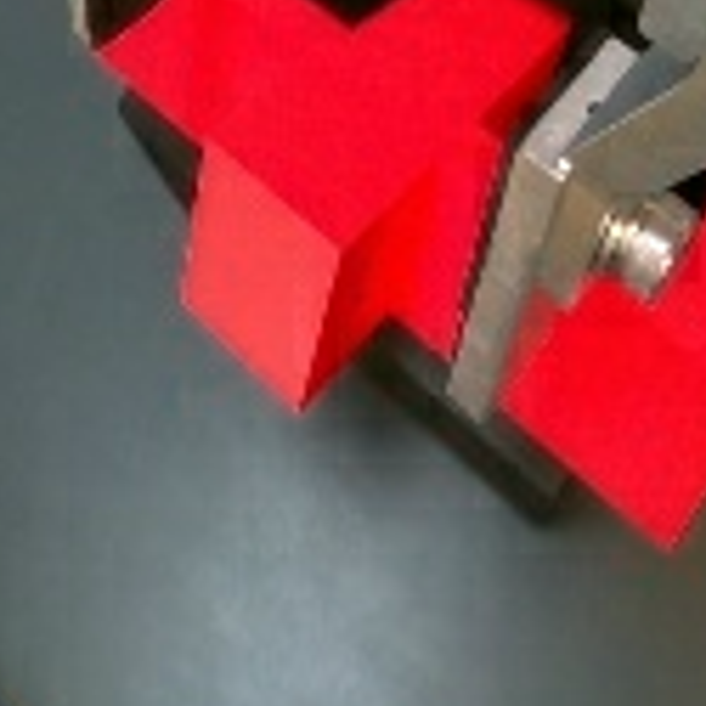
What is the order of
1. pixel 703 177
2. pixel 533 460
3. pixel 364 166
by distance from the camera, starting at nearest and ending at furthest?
pixel 364 166 → pixel 533 460 → pixel 703 177

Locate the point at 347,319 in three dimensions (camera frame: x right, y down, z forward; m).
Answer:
(-0.001, -0.005, 0.164)

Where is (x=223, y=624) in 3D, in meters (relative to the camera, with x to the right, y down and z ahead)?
(-0.034, 0.053, 0.230)

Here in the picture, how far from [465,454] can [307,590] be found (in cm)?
4.8

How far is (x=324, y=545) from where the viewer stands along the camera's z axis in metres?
0.230

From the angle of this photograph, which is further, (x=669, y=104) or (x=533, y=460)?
(x=533, y=460)

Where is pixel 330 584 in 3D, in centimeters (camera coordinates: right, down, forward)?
(-0.6, 4.4, 22.8)

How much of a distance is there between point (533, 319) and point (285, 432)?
4.52 inches

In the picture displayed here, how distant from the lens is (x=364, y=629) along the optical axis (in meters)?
0.226

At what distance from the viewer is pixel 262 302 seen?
0.523 ft

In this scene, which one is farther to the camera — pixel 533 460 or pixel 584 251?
pixel 533 460

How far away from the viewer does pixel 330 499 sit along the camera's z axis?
23.2cm

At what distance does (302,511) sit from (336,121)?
93mm

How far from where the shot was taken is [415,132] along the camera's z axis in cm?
17.1

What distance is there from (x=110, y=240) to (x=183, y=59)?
73mm

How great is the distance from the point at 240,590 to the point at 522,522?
7.3cm

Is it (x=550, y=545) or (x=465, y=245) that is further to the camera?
(x=550, y=545)

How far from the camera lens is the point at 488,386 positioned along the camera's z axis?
13.9 cm

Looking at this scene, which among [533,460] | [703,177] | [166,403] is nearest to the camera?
[533,460]

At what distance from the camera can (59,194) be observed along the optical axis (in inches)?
10.19

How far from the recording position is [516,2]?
0.214m

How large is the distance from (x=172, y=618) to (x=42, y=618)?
0.038m

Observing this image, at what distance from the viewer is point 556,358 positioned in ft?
0.558
